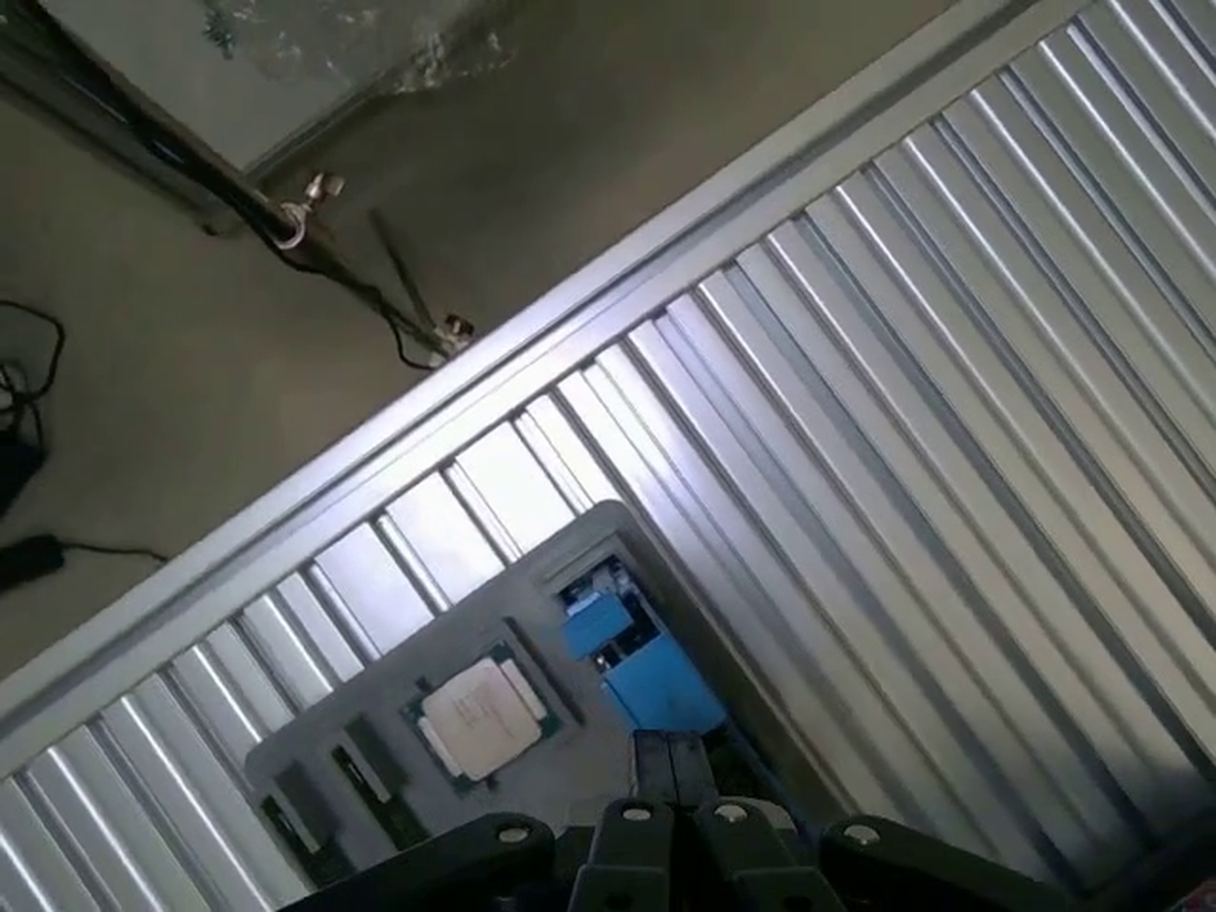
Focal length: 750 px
**Question:** Find the distance between the small square CPU chip and the camera. Give it in inches. Answer in a sentence.
**Answer:** From the viewpoint of this photo, the small square CPU chip is 12.3 inches away.

**Question:** Looking at the small square CPU chip, how wide is it (inches)? Answer in a sentence.
**Answer:** Side to side, the width of the small square CPU chip is about 1.9 inches.

